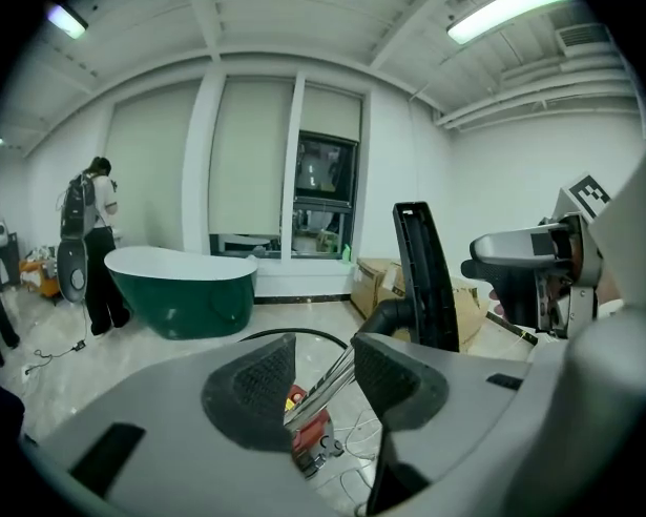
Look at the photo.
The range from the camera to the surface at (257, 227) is five feet.
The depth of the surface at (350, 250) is six feet.
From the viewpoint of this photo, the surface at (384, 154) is five feet away.
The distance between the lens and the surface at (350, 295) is six feet.
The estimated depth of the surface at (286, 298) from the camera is five feet.
